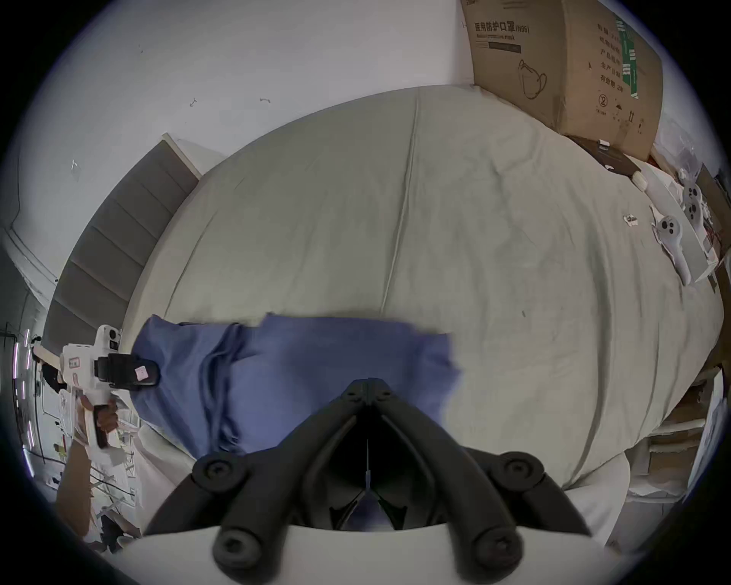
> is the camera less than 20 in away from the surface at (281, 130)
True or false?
false
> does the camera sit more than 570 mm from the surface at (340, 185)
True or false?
false
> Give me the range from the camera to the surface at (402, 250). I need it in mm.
233 mm
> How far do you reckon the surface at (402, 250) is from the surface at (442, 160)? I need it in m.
0.197 m
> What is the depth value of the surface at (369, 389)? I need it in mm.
89 mm
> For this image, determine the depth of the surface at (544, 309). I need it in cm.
15.9 cm
